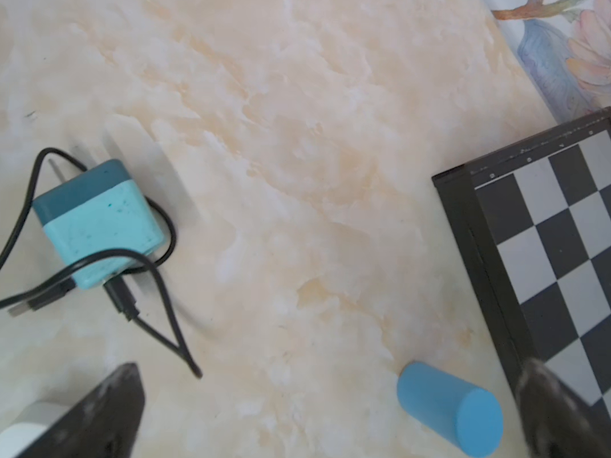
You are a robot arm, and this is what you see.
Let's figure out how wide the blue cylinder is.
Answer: 3.2 cm
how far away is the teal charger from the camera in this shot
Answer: 17.6 cm
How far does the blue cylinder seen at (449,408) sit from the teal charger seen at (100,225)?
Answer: 19.2 cm
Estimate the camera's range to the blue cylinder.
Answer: 19.7 cm
